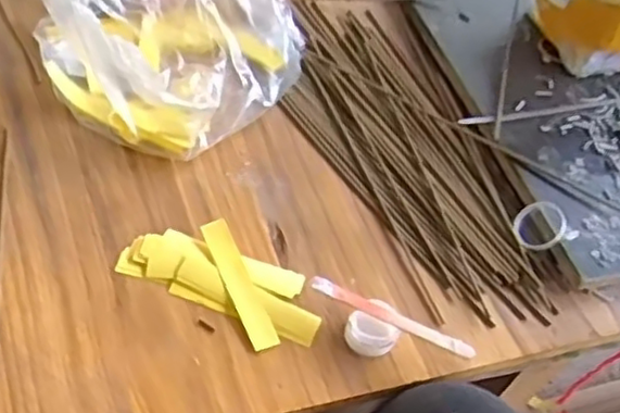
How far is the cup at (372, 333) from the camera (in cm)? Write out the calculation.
Endpoints: (345, 324), (397, 343)
Real size ~ 4.0 cm
Size in pixels = sqrt((397 - 345)**2 + (343 - 324)**2) = 55 px
Focal length ~ 730 px
Distance = focal length * real size / size in pixels = 730 * 4.0 / 55 = 53.1 cm
